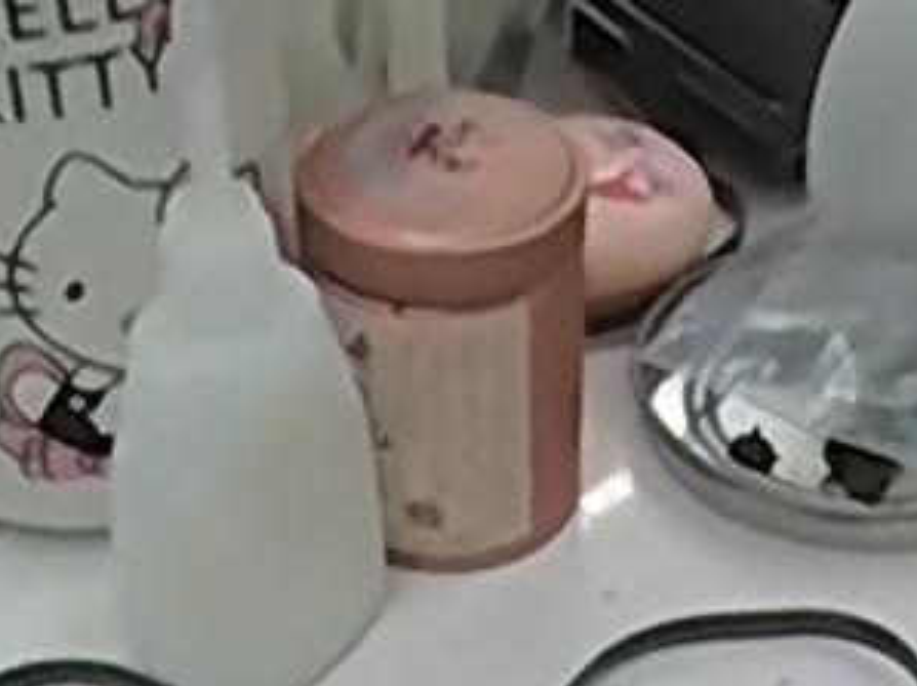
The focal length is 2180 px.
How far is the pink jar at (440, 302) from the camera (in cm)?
35.0
